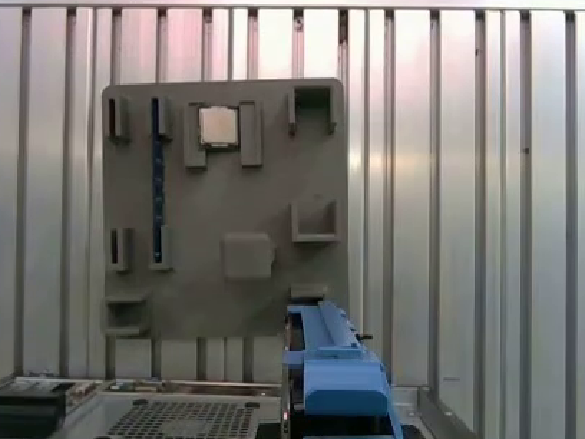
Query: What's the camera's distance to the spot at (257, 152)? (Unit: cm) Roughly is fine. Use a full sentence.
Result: Relative to the camera, the spot at (257, 152) sits at a depth of 48 centimetres.
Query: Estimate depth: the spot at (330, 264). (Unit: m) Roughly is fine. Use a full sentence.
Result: Along the camera's viewing axis, the spot at (330, 264) is 0.49 metres out.
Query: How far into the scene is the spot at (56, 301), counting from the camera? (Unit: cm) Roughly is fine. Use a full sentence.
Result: The spot at (56, 301) is at a depth of 49 centimetres.
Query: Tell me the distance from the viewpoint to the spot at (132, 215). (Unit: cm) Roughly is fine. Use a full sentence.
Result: Seen from the camera, the spot at (132, 215) lies at a depth of 49 centimetres.
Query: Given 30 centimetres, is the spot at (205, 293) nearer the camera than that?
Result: no
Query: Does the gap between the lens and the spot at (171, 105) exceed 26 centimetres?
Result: yes
